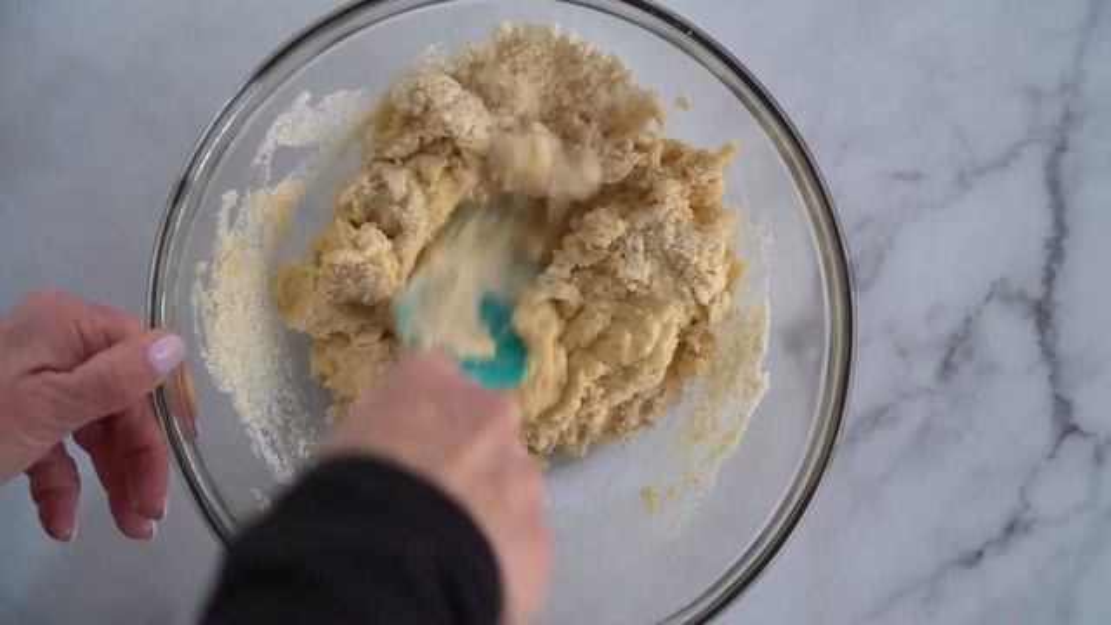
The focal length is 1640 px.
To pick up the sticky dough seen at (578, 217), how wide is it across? 0.156 m.
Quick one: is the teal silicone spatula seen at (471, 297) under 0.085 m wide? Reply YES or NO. YES.
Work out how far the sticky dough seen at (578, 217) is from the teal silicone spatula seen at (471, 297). 0.052 m.
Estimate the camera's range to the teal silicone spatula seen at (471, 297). 0.623 m.
